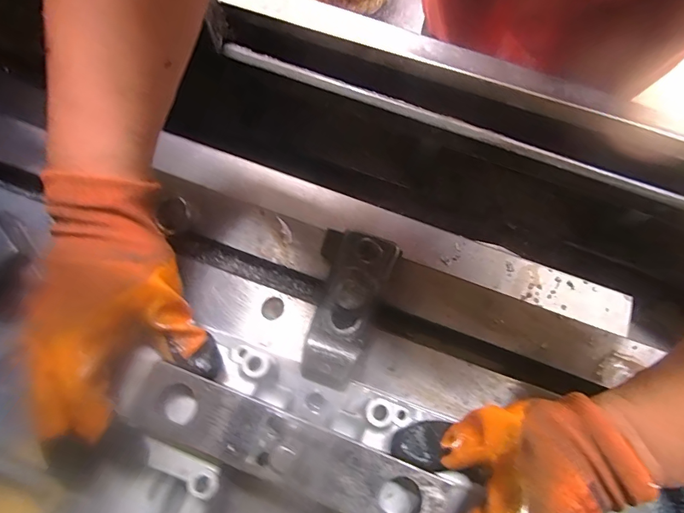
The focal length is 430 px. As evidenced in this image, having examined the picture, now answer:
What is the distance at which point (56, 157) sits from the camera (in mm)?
254

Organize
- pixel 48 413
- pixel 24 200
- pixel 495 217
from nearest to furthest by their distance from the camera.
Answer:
pixel 48 413, pixel 24 200, pixel 495 217

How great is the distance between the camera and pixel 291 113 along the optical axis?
0.73m

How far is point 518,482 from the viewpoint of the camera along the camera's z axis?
0.22m

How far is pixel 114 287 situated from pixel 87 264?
0.76 inches

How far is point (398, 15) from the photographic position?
1392 mm

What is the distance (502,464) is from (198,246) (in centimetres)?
30.3

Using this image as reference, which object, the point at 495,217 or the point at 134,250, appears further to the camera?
the point at 495,217

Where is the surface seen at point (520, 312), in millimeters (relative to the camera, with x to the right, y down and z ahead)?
(153, 49, 357)

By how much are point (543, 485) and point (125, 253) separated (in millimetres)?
269

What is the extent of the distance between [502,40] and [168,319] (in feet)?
1.95

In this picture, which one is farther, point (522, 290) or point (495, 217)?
point (495, 217)

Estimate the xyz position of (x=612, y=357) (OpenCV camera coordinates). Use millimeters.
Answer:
(230, 87, 350)

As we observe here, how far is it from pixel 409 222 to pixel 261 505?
1.034 feet

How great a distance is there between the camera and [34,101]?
1.863 feet

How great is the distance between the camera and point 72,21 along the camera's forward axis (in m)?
0.24

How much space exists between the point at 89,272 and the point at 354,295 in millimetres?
174

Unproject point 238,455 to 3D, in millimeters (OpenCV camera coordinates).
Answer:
(-62, 120, 251)

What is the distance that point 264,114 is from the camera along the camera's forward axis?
714 mm

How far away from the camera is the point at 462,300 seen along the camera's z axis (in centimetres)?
36.3

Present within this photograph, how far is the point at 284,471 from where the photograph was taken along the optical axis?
9.65 inches

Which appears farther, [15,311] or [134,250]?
[15,311]

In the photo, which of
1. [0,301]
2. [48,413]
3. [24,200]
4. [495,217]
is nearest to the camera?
[48,413]
